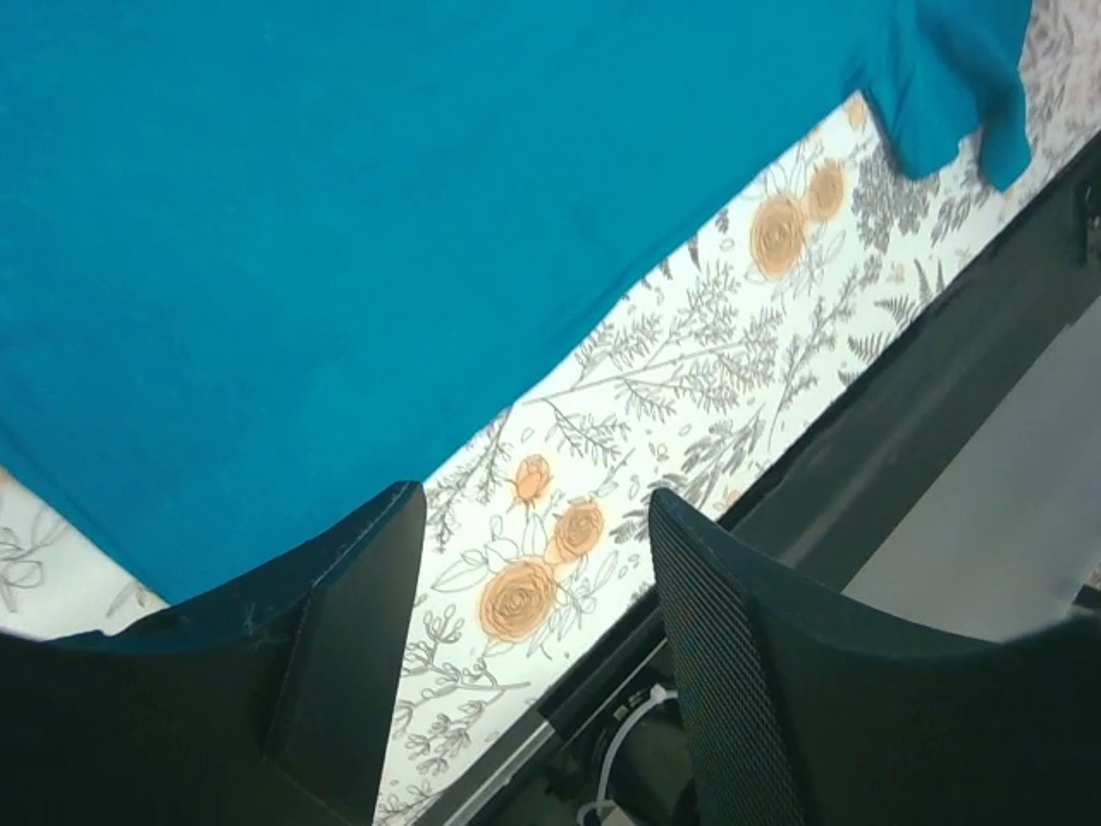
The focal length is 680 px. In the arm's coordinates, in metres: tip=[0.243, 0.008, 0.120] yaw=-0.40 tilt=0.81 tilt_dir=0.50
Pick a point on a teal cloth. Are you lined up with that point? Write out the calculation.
Teal cloth: pixel (307, 233)
Where the gripper would land, going straight down: (365, 400)
Gap right in the picture ≈ -0.015 m
Gap up in the picture ≈ 0.057 m
Picture right, in the arm's axes = (cos(yaw), sin(yaw)) = (cos(-0.40), sin(-0.40)) = (0.921, -0.389)
Picture up, in the arm's axes = (-sin(yaw), cos(yaw)) = (0.389, 0.921)
Move = gap right · picture right + gap up · picture up = -0.015 · (0.921, -0.389) + 0.057 · (0.389, 0.921) = (0.008, 0.058) m
Goal = tip + move = (0.243, 0.008) + (0.008, 0.058) = (0.251, 0.066) m
Length of the move = √(0.008² + 0.058²) = 0.059 m
Lined up (within 0.02 m)? 0.059 ≥ 0.02, so no
